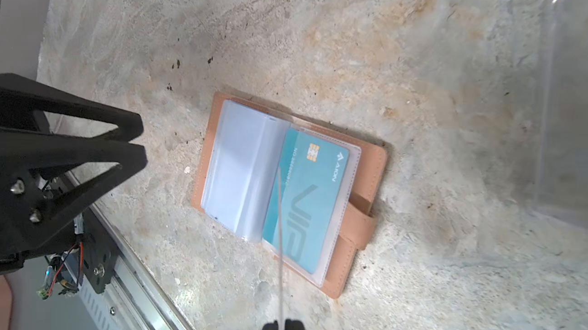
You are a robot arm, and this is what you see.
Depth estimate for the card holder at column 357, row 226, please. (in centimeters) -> 20.2
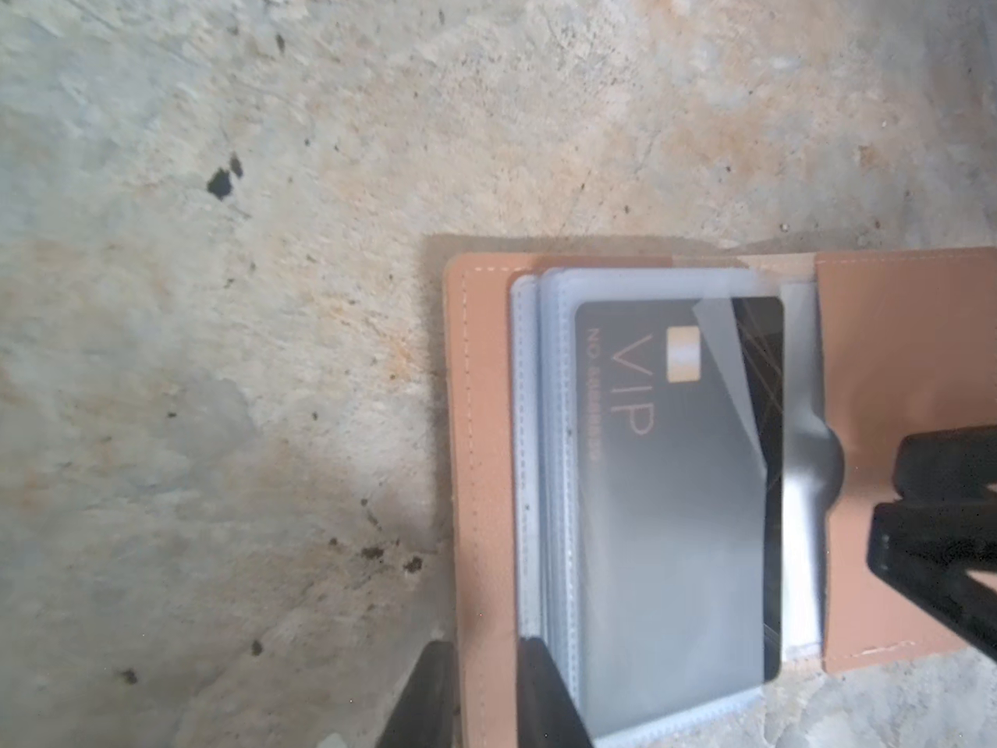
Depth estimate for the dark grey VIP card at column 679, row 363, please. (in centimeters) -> 11.3
